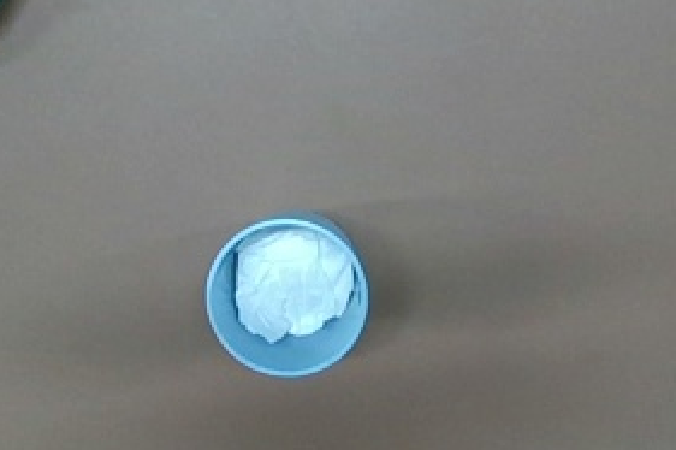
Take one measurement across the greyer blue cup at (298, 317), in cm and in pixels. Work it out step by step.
Physical size ≈ 8.6 cm
Opposite edges: (253, 227), (324, 369)
Size in pixels = √((324 - 253)² + (369 - 227)²) = 159 px
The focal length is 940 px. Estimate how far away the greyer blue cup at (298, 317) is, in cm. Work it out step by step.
Depth = focal length × physical size / size in pixels = 940 × 8.6 / 159 = 50.8 cm
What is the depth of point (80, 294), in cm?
55.9
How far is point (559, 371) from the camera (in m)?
0.564
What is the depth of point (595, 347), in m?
0.561
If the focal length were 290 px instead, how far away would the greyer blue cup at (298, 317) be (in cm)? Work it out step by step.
Depth = focal length × physical size / size in pixels = 290 × 8.6 / 159 = 15.7 cm
